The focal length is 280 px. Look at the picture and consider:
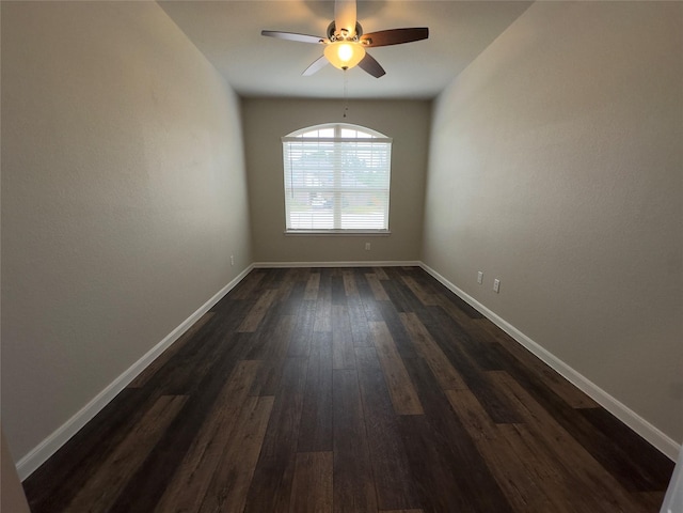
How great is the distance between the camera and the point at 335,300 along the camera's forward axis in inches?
122

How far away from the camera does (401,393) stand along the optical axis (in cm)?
164

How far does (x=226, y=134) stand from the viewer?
3377 millimetres

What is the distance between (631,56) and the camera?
54.3 inches

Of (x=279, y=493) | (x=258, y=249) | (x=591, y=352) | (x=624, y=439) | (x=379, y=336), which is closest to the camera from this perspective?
(x=279, y=493)

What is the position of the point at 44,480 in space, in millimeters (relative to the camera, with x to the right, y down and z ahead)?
(-1224, 921, 1134)

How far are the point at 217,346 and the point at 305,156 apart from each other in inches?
122

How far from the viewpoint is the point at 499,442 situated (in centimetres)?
131

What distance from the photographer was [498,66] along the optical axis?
7.99ft

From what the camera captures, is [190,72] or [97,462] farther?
[190,72]

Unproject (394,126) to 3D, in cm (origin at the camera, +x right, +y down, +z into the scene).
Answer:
(80, -197, 418)

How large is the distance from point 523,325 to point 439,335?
646 millimetres

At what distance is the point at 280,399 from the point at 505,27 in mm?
3274

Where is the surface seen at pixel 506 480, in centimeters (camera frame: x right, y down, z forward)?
(68, 93, 114)

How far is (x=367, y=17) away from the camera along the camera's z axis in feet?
7.13

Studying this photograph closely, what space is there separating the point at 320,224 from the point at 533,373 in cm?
338

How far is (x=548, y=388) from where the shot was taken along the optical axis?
5.55 feet

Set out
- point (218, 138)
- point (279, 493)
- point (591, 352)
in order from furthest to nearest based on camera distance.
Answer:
point (218, 138), point (591, 352), point (279, 493)

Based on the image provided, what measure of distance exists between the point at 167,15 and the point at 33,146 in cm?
167

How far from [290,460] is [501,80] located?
317 centimetres

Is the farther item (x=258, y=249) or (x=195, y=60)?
(x=258, y=249)

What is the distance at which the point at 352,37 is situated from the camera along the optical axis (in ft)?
6.27

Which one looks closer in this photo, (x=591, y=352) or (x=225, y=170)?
(x=591, y=352)
